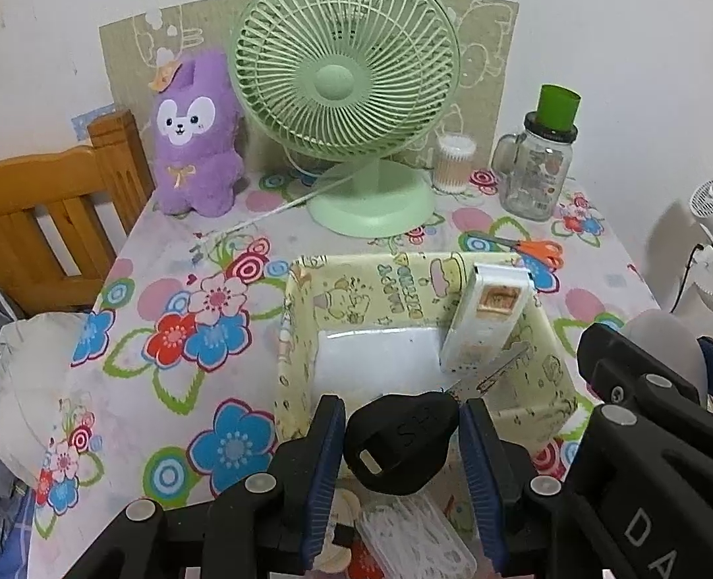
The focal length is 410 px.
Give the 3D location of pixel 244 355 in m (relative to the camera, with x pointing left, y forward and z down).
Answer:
(0.110, 0.380, 0.063)

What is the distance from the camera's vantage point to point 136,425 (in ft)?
1.066

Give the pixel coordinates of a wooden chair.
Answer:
(18, 224)

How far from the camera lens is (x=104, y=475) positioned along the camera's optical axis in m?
0.288

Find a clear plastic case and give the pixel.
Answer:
(420,554)

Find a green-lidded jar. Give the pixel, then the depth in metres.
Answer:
(539,165), 0.461 metres

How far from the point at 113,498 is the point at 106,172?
487 millimetres

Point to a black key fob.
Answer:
(400,442)

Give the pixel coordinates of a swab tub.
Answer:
(455, 162)

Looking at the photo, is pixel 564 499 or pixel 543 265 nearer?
pixel 564 499

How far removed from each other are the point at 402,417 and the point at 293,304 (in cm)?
19.2

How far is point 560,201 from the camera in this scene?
561 mm

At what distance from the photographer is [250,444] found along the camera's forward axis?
1.041 feet

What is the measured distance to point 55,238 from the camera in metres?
0.649

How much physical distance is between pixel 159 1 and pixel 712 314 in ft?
5.332

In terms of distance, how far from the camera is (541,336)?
0.278 metres

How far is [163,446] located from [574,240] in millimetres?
547

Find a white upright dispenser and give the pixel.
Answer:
(486, 317)

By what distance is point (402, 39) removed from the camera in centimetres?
28.5

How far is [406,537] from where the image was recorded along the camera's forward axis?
24.7cm

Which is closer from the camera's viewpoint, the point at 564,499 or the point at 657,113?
the point at 564,499

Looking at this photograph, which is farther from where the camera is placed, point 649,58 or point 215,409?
point 649,58

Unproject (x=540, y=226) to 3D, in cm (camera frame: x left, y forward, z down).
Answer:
(-25.2, 51.5, -8.9)
